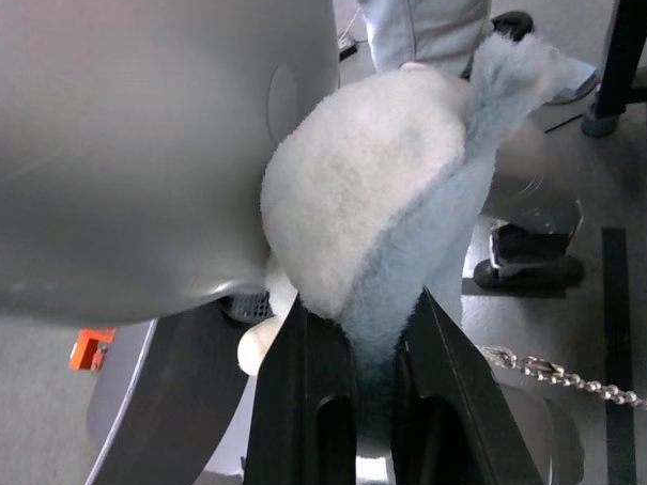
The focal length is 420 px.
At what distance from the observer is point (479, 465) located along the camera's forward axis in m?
0.057

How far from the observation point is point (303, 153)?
0.228ft

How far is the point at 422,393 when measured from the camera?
0.206 feet

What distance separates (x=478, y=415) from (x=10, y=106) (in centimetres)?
8.4

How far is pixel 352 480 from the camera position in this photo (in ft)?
0.215

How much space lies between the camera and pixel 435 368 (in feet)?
0.212

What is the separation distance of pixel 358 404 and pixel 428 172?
4.0 cm

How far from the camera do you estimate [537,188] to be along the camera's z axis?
389 mm

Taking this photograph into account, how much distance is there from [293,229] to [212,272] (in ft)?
0.115

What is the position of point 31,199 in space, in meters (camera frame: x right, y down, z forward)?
(-0.047, -0.007, 0.066)

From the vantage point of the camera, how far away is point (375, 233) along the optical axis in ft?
0.208

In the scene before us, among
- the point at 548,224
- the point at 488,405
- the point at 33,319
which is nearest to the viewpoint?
the point at 488,405

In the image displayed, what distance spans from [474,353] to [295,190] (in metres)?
0.039

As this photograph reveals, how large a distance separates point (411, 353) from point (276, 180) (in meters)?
0.037

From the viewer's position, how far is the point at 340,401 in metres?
0.061

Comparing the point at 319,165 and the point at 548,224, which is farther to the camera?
the point at 548,224

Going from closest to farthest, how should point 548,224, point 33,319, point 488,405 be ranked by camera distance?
point 488,405, point 33,319, point 548,224

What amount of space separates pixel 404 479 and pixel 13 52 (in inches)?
3.62

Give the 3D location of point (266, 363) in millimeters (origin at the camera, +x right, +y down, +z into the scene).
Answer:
(-9, 18, 64)

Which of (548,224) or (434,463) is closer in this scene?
(434,463)

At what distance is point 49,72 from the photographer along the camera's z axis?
6.5cm

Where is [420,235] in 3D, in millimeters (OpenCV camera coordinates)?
(15, -1, 64)
